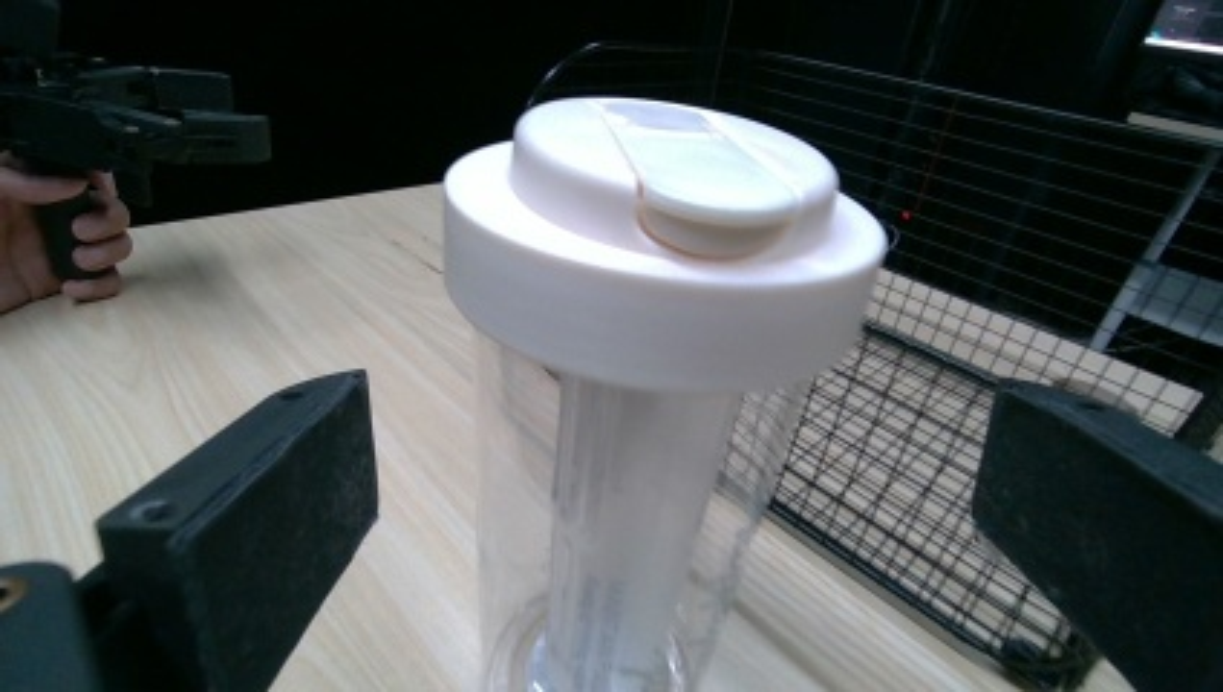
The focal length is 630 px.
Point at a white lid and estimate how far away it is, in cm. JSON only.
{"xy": [664, 255], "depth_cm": 9.5}
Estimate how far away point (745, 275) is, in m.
0.094
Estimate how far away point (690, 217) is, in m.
0.089
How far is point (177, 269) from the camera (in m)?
0.411
